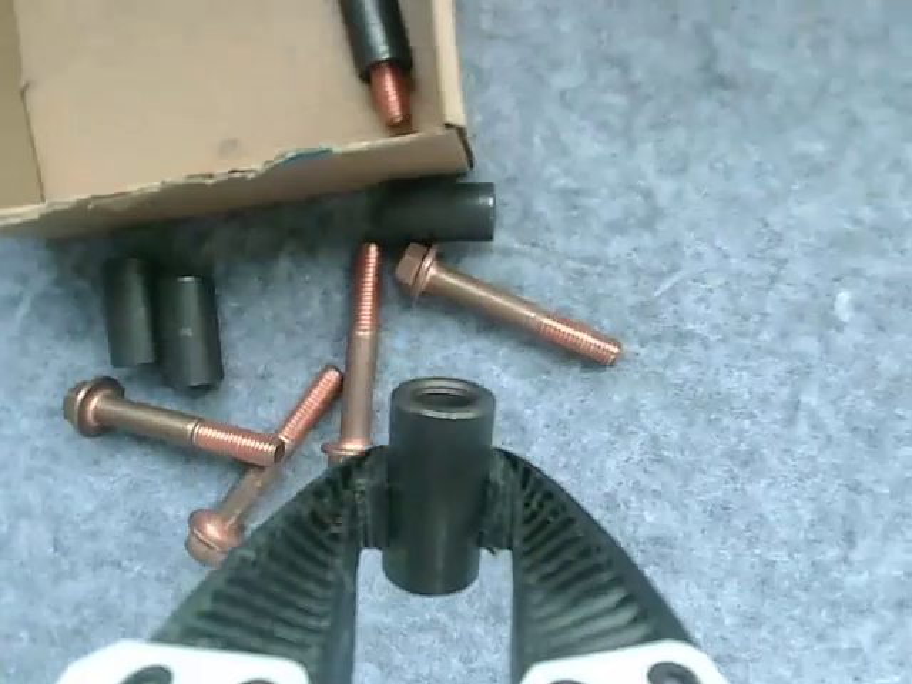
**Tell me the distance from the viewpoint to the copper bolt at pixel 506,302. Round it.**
20 centimetres.

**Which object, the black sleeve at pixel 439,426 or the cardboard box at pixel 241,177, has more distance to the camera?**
The cardboard box lies farther out.

